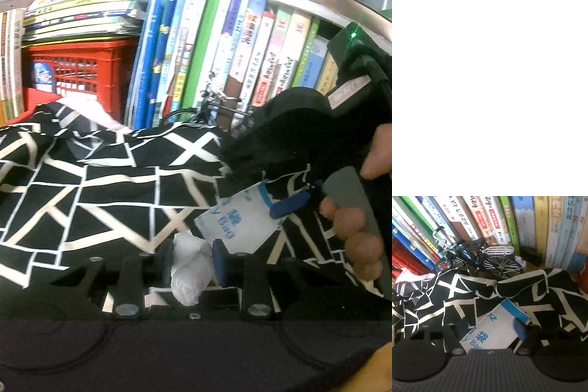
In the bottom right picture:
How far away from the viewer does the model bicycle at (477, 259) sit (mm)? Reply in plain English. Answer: The range from the camera to the model bicycle at (477, 259) is 179 millimeters.
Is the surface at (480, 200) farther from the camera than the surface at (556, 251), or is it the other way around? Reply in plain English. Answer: Out of the surface at (480, 200) and the surface at (556, 251), the one further from the camera is the surface at (556, 251).
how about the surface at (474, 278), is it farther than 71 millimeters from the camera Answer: Yes.
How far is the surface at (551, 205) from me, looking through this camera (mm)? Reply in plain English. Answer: The surface at (551, 205) has a depth from the camera of 84 millimeters.
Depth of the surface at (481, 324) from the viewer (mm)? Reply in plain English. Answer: The estimated depth of the surface at (481, 324) from the camera is 178 millimeters.
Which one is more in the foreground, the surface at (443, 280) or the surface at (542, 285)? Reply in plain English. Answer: Looking at the surface at (443, 280) and the surface at (542, 285), the camera sits closer to the surface at (542, 285).
